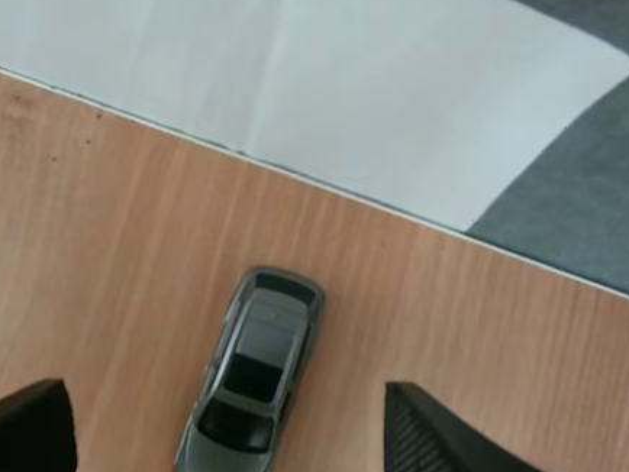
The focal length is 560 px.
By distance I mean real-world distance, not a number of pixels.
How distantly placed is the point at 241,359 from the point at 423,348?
6.2 cm

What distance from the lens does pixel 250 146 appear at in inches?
6.90

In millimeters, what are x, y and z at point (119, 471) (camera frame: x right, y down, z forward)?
(-56, 67, 156)

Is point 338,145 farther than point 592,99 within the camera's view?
Yes

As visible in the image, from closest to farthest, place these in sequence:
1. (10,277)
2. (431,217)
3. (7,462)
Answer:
1. (7,462)
2. (10,277)
3. (431,217)

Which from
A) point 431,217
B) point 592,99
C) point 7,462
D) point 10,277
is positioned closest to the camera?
point 7,462

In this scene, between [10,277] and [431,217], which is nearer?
[10,277]

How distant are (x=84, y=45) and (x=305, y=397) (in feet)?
0.392

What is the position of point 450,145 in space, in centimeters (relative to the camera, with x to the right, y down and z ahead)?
(3.7, -2.4, 15.4)

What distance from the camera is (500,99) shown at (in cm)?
13.5

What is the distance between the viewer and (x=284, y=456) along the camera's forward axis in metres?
0.165

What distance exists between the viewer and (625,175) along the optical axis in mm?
146

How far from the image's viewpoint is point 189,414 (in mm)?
163

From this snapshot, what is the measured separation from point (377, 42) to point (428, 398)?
8.0cm

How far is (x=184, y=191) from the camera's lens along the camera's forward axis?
0.173 meters

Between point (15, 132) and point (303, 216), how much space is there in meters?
0.091

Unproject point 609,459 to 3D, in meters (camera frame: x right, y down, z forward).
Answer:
(0.095, 0.072, 0.181)

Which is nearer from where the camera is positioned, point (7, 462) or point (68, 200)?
point (7, 462)

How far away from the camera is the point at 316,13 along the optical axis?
12.8 cm

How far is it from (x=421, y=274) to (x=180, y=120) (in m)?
0.089

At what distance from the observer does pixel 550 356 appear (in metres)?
0.184

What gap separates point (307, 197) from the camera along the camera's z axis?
0.588ft

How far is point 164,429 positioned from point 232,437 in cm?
2.7
